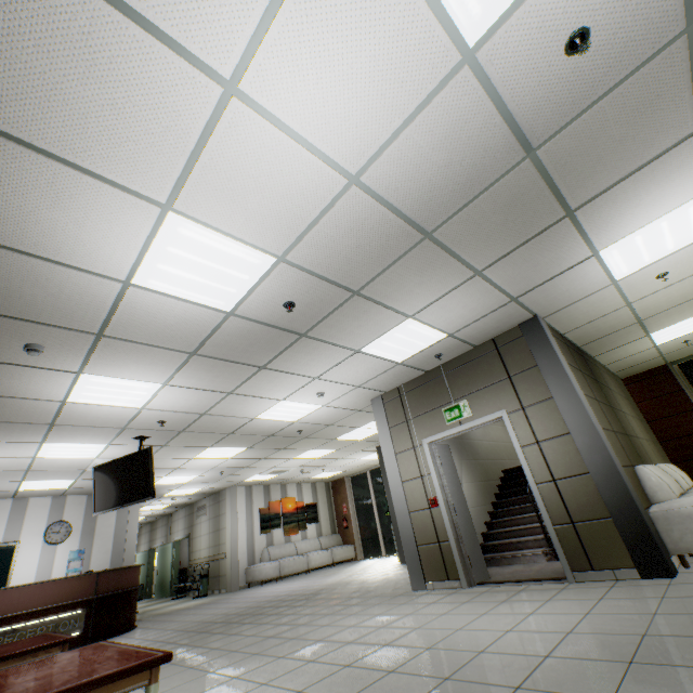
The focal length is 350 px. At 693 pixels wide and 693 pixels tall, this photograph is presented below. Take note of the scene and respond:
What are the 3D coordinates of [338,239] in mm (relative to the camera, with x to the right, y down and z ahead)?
(-74, -970, 3150)

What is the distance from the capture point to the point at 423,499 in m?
5.82

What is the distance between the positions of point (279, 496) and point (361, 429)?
7.20m

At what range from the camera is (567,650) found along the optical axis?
2404 millimetres

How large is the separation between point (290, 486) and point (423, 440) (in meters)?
10.4

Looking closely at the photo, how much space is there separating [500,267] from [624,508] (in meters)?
3.08

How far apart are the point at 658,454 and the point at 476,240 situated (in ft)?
24.6

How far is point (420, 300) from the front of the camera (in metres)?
4.25

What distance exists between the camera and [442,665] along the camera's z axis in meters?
2.56

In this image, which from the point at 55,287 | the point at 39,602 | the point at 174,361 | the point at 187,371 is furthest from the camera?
the point at 39,602

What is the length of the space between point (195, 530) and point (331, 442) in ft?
29.1

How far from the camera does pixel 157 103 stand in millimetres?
1995

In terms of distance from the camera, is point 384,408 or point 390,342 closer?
point 390,342

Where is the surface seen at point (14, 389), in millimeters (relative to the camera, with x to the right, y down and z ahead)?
(-4224, 544, 4410)

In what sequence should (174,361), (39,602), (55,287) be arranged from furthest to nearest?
1. (39,602)
2. (174,361)
3. (55,287)

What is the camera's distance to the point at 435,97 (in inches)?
87.9

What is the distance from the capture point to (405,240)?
3.31 m

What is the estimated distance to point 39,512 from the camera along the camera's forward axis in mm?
9258

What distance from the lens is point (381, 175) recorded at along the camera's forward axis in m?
2.66

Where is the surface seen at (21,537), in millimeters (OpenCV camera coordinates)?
(-8290, 4869, 8828)

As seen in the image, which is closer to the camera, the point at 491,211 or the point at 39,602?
the point at 491,211

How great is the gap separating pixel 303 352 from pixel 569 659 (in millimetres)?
3869

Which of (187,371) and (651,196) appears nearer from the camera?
(651,196)
